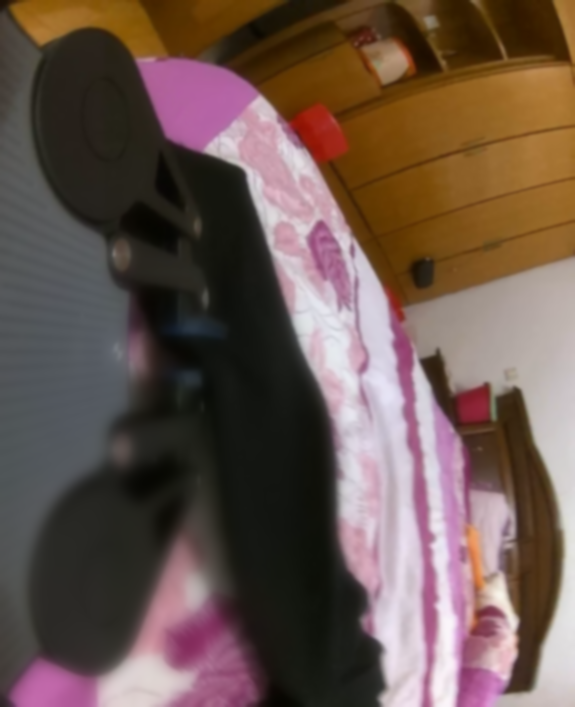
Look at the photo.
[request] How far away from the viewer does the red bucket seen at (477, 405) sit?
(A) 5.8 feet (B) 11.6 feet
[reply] (A) 5.8 feet
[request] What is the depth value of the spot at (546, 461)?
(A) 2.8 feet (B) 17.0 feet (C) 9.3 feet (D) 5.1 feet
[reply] (D) 5.1 feet
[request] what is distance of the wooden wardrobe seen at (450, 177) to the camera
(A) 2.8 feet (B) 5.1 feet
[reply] (B) 5.1 feet
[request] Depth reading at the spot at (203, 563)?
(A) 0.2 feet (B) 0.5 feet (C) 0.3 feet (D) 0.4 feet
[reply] (D) 0.4 feet
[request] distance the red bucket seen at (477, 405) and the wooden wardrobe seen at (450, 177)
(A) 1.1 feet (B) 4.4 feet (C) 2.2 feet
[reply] (B) 4.4 feet
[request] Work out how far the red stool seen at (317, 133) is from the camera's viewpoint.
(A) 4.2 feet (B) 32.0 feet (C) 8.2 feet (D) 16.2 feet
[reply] (A) 4.2 feet
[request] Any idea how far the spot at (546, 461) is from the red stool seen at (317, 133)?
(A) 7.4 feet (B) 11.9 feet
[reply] (A) 7.4 feet
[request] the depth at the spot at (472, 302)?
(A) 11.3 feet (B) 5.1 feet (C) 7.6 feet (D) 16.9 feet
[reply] (C) 7.6 feet
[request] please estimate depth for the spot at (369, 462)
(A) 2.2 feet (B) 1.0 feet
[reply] (B) 1.0 feet
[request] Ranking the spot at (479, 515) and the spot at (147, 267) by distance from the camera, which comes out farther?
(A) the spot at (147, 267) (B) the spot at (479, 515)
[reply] (B) the spot at (479, 515)
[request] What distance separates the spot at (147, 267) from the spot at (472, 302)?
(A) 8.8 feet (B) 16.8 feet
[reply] (A) 8.8 feet
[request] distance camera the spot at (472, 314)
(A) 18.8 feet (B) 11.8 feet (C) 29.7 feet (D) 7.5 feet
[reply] (D) 7.5 feet
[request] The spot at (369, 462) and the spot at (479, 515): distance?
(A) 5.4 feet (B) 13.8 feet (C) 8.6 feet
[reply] (A) 5.4 feet
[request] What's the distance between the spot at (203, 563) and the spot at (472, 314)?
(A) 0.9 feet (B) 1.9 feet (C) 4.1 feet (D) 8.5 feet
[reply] (D) 8.5 feet
